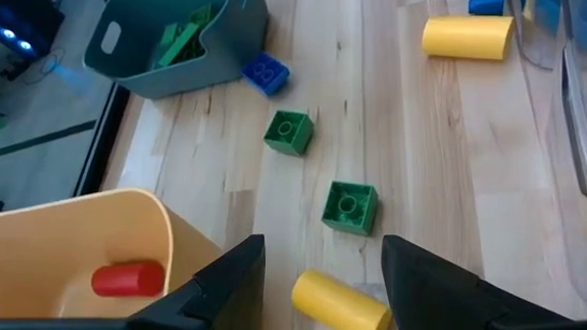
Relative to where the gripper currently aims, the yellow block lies 1.8 cm right and 8.8 cm down.
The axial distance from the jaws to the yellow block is 8.5 cm.
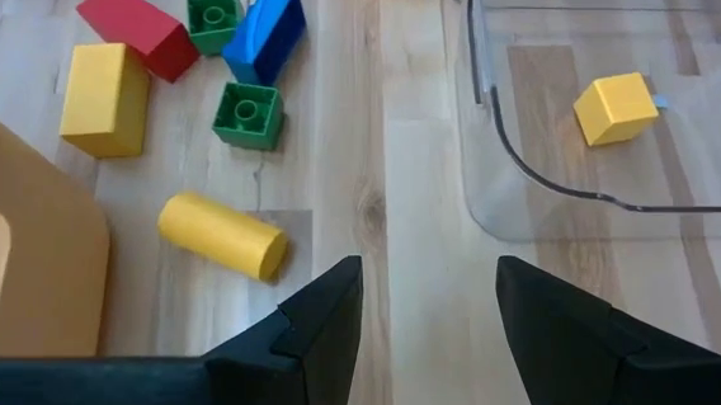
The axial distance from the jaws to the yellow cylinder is 10.0 cm.
